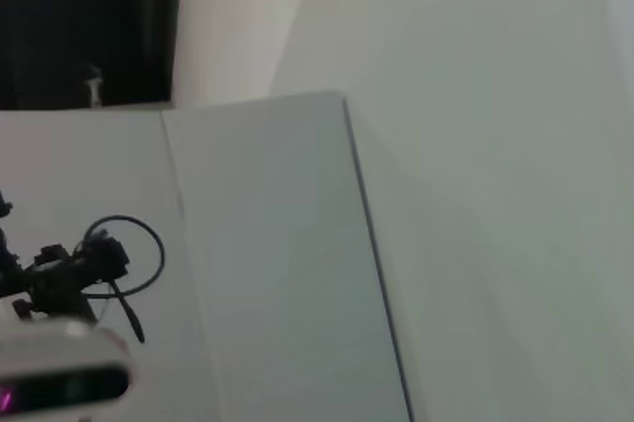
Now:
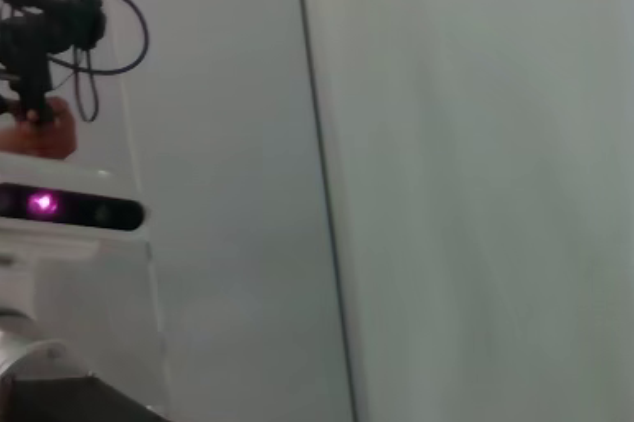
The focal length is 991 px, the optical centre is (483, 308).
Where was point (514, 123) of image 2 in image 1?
[593, 362]
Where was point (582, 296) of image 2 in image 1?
out of view
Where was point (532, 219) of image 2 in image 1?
out of view
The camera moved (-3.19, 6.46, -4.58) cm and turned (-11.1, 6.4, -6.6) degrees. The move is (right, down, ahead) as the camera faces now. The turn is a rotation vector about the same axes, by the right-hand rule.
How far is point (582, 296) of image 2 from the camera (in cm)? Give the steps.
Match in image 1: out of view, so can't triangulate
Estimated depth ≈ 107.2 cm
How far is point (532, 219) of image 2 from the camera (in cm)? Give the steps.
Match in image 1: out of view, so can't triangulate
Estimated depth ≈ 113.1 cm
